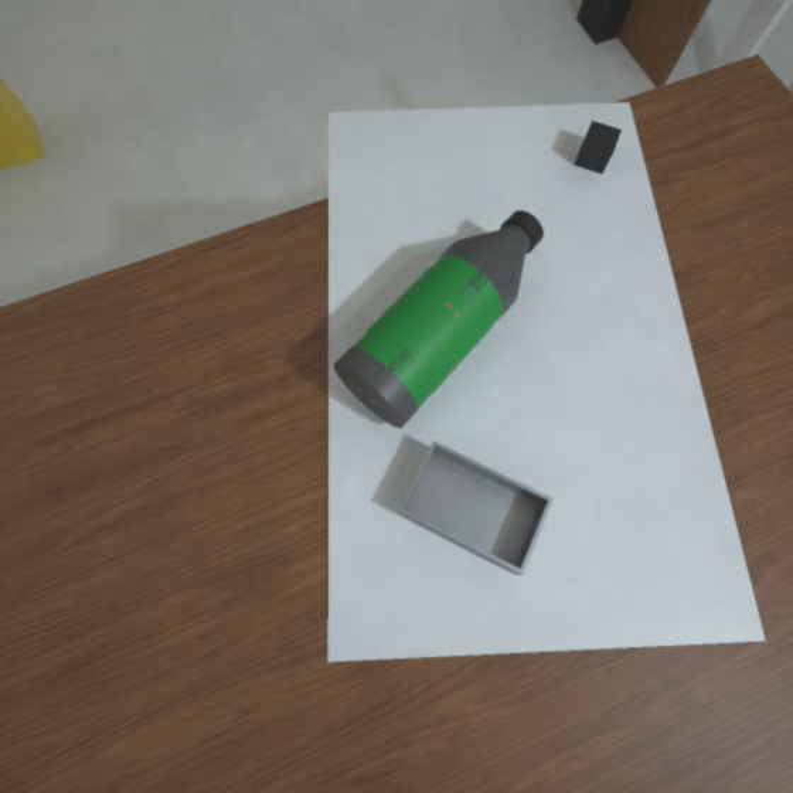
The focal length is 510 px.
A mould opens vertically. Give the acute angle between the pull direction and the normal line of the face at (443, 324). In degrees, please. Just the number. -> 23
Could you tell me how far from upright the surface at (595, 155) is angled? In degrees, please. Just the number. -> 1
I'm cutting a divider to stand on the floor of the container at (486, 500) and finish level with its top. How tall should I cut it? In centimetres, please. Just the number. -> 2.1
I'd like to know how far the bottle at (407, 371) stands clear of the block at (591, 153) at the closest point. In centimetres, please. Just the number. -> 10.3
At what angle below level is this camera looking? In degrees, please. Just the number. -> 71
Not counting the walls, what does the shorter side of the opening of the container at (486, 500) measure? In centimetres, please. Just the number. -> 4.7
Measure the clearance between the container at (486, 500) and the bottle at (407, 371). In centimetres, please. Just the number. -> 2.1
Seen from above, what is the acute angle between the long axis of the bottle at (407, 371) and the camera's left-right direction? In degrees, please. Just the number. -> 49
